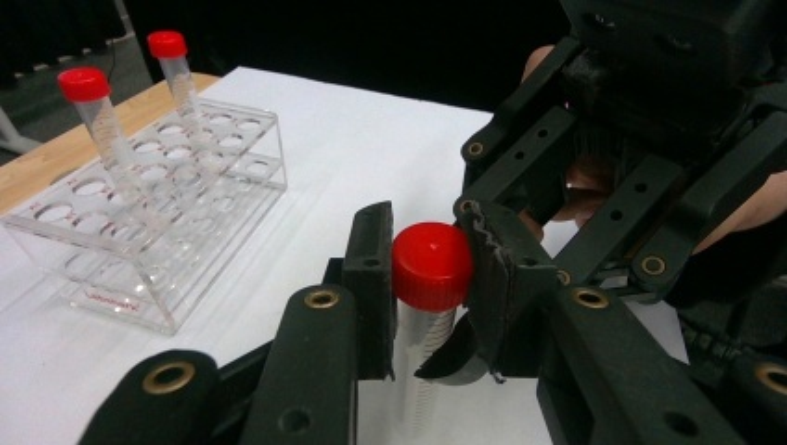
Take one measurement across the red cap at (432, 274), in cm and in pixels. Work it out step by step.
Real size ≈ 1.9 cm
Opposite edges: (432, 223), (432, 310)
Apparent size = 310 − 223 = 87 px
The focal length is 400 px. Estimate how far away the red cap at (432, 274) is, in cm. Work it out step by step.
Distance = focal length × real size ÷ apparent size = 400 × 1.9 ÷ 87 = 8.7 cm
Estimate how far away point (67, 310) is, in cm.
25.4
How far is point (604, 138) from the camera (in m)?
0.135
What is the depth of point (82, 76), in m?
0.214
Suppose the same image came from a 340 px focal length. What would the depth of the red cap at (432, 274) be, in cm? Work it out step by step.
Distance = focal length × real size ÷ apparent size = 340 × 1.9 ÷ 87 = 7.4 cm
